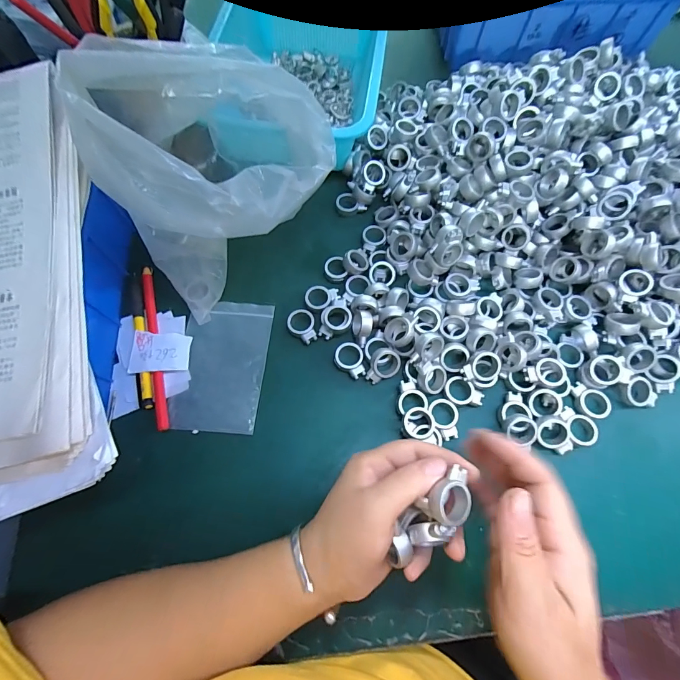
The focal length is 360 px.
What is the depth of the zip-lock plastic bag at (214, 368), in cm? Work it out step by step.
Edge pixels: (231, 302), (208, 432)
True span parallel to the image plane ≈ 12.1 cm
Span in pixels = √((231 - 208)² + (432 - 302)²) = 132 px
Depth = focal length · true span / span in pixels = 360 · 12.1 / 132 = 33.0 cm
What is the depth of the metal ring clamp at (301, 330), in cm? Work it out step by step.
Edge pixels: (304, 309), (304, 344)
True span parallel to the image plane ≈ 3.4 cm
Span in pixels = 344 - 309 = 35 px
Depth = focal length · true span / span in pixels = 360 · 3.4 / 35 = 35.0 cm
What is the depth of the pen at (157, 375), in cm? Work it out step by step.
Edge pixels: (145, 267), (163, 431)
True span parallel to the image plane ≈ 15.2 cm
Span in pixels = √((163 - 145)² + (431 - 267)²) = 165 px
Depth = focal length · true span / span in pixels = 360 · 15.2 / 165 = 33.2 cm
